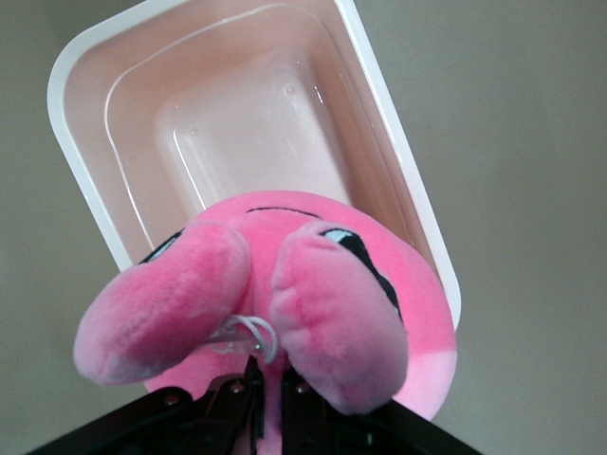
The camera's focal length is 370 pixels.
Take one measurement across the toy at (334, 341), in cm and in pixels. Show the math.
Actual size: about 12.4 cm
Edges: (143, 259), (447, 390)
Size in the image = sqrt((447 - 143)^2 + (390 - 259)^2) = 331 px
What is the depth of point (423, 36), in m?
0.386
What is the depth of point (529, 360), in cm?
44.4
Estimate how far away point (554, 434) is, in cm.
45.9
